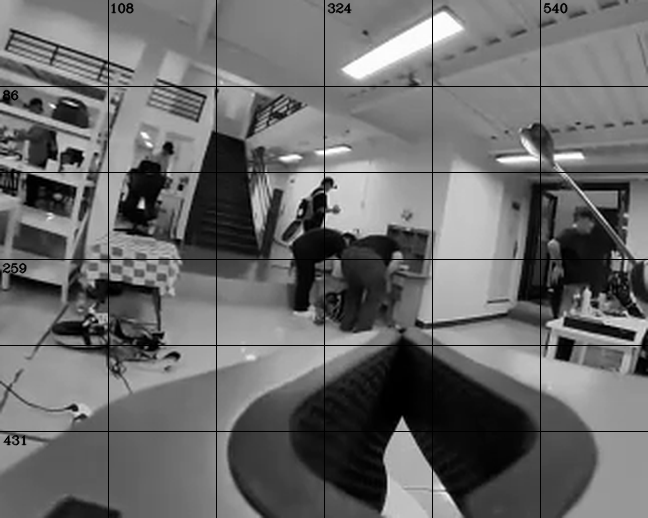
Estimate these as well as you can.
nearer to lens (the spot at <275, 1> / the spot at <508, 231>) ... the spot at <275, 1>
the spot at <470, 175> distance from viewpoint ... 380 cm
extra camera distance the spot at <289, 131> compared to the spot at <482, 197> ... 143 cm
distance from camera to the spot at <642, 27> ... 79 cm
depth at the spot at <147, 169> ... 398 cm
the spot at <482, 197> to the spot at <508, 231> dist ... 102 cm
